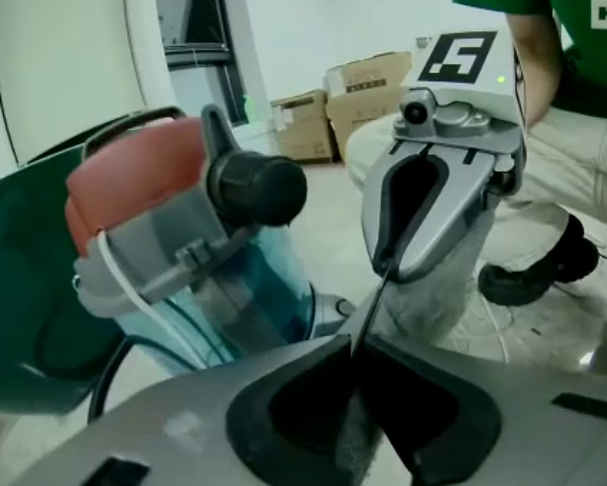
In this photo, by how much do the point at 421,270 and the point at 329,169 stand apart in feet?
4.62

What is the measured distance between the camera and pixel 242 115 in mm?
1687

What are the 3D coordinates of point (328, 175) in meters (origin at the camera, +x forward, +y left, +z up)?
(1.318, -0.149, 0.430)

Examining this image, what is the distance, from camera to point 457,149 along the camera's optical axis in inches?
4.73

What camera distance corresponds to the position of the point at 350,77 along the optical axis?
1.06m

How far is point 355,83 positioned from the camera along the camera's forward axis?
1062 mm

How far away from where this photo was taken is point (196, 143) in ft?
0.60

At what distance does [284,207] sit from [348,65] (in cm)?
138.7

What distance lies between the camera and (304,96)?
1287 millimetres

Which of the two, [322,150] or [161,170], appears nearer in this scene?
[161,170]

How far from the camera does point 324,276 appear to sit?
0.60 m

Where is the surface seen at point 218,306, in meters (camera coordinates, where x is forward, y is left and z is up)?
(0.217, 0.087, -0.064)

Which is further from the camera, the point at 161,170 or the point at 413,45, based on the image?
the point at 413,45

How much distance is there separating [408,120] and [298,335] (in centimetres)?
30.5

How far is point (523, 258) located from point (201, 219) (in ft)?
2.27

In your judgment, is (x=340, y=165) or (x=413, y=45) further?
(x=413, y=45)

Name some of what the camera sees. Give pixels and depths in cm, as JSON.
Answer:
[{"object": "vacuum", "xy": [176, 239], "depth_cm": 17.9}]

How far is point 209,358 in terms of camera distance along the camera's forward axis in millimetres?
231
